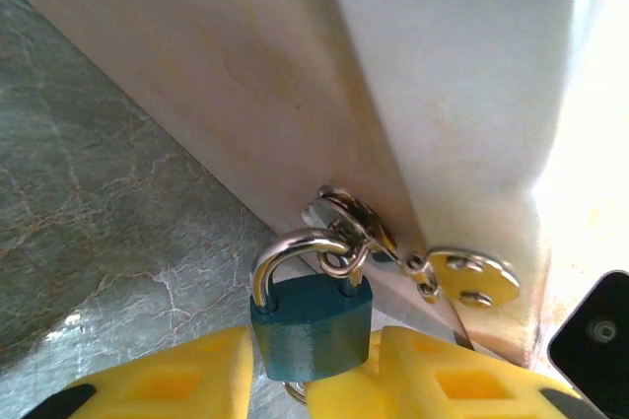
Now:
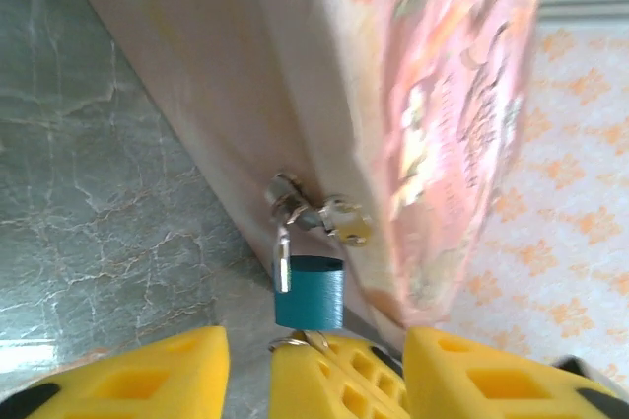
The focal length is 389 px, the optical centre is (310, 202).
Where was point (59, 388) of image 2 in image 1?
on the gripper
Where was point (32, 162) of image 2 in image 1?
out of view
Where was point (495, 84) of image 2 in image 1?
out of view
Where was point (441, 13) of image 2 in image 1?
out of view
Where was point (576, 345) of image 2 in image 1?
out of view
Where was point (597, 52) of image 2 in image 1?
out of view
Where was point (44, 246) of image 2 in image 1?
out of view
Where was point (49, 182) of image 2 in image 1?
out of view
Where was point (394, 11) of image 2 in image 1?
out of view
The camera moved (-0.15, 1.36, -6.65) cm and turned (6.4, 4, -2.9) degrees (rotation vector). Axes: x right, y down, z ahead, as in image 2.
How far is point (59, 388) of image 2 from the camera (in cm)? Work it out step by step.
Match in image 1: it moves with the camera, so can't triangulate
Depth by eye ~ 6.3 cm
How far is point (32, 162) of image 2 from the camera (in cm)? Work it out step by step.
Match in image 1: out of view, so can't triangulate
Depth by eye ~ 11.0 cm
